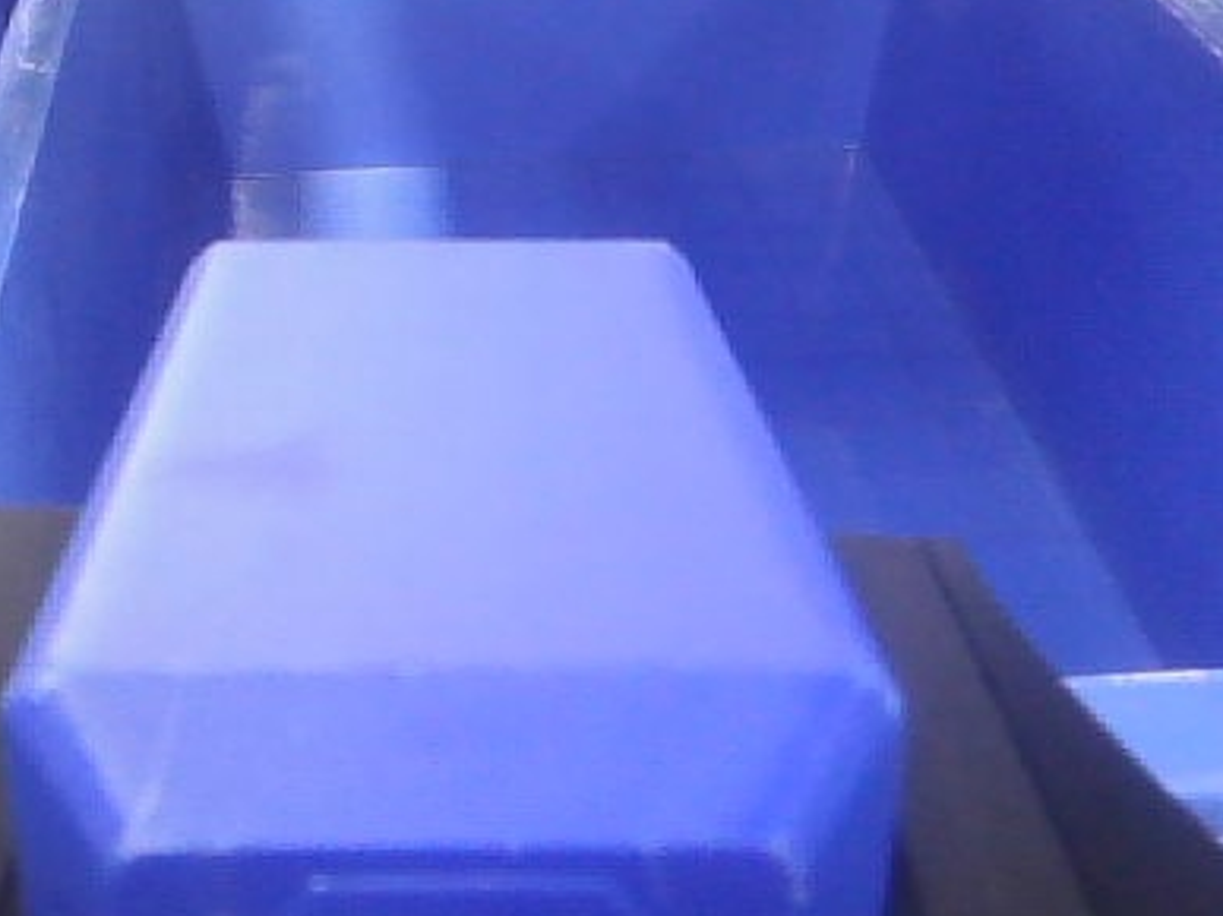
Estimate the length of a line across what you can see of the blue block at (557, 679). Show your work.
True size ≈ 4.1 cm
Edge pixels: (14, 679), (889, 679)
Size in pixels = 889 - 14 = 875 px
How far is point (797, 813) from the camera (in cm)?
6.7
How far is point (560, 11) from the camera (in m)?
0.666
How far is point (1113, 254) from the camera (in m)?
0.491
